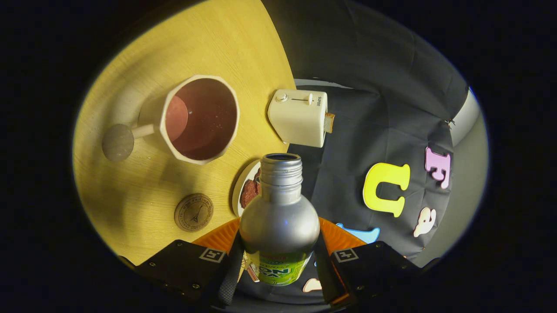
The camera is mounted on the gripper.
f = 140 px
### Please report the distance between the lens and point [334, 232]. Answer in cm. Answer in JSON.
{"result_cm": 10.2}

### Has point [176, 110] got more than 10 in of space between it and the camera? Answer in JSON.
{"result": false}

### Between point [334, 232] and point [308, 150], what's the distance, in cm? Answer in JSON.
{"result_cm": 64.9}

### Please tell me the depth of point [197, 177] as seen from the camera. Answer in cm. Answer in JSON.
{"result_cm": 22.1}

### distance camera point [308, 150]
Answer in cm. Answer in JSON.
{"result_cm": 72.9}

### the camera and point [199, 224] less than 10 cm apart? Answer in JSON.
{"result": false}

